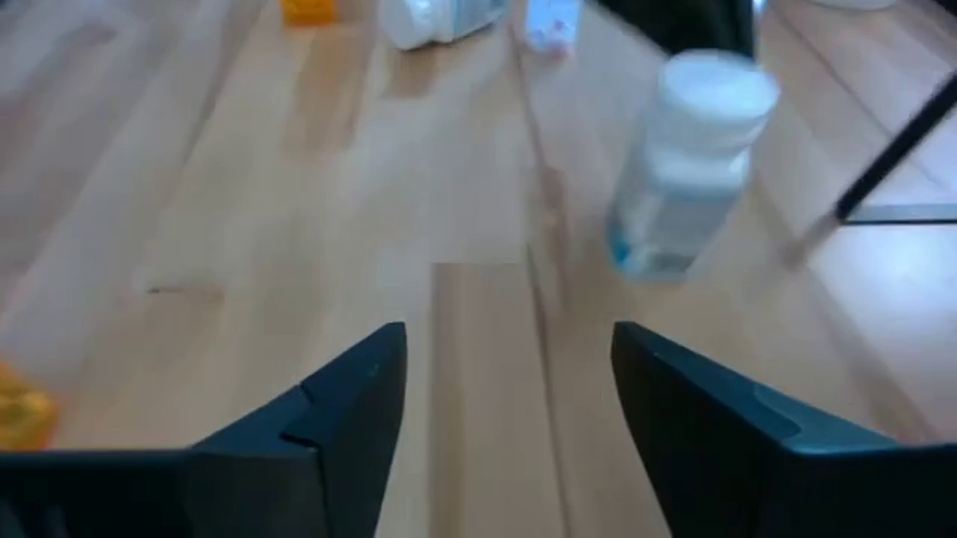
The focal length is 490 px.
Moving straight at a fixed speed, which of the orange bottle @ column 27, row 410 or the white cap @ column 416, row 27 would take the camera fewer seconds to touch?
Options: the orange bottle | the white cap
Answer: the orange bottle
If paint floods the photo upward from the bottom, does the white cap @ column 416, row 27 stay clear of it longer than the orange bottle @ column 27, row 410?
Options: yes | no
Answer: yes
In a Cartesian frame with y pointing up over the image, would subtracting the y of the white cap @ column 416, row 27 from the y of the orange bottle @ column 27, row 410 give a positive or negative number?
Options: positive | negative
Answer: negative
Would the white cap @ column 416, row 27 need a longer hook than the orange bottle @ column 27, row 410 to pull it in to the camera?
Options: no | yes
Answer: yes
If you listed the objects in the order a Hebrew reader scans a line, which comes first, the orange bottle @ column 27, row 410 or the white cap @ column 416, row 27?
Options: the white cap | the orange bottle
Answer: the white cap
If the orange bottle @ column 27, row 410 and the white cap @ column 416, row 27 traded places, would the orange bottle @ column 27, row 410 end up to the right or left of the white cap @ column 416, row 27?
Options: left | right
Answer: right
